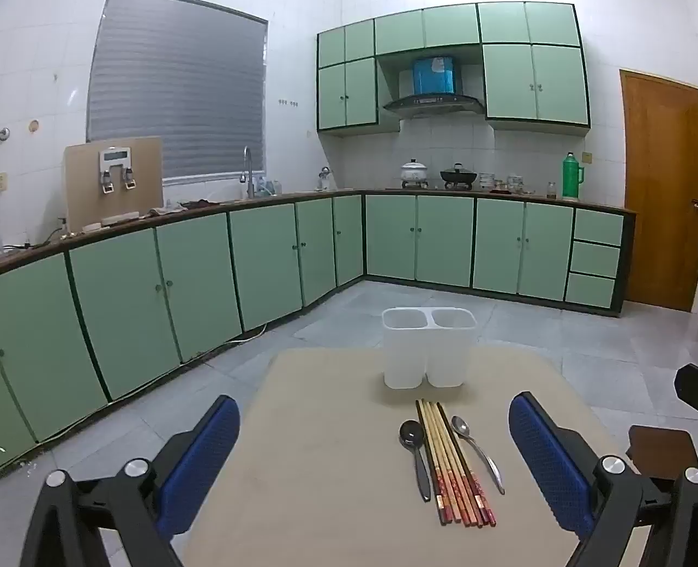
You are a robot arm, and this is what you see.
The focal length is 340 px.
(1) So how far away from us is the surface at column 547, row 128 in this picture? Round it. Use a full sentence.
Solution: In camera coordinates, the surface at column 547, row 128 has a depth of 7 feet.
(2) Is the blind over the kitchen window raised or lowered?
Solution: The blind is lowered, covering the window.
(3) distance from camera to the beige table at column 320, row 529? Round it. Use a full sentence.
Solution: From the viewpoint of this photo, the beige table at column 320, row 529 is 1 foot away.
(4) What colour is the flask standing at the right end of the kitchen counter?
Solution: Green
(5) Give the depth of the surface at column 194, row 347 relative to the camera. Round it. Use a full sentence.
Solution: The z-distance from the camera to the surface at column 194, row 347 is 5 feet.
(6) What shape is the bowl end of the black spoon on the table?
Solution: Rounded oval
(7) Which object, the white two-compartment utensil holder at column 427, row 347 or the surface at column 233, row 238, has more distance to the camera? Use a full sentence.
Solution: Measured from the camera, the farther of the white two-compartment utensil holder at column 427, row 347 and the surface at column 233, row 238 is the surface at column 233, row 238.
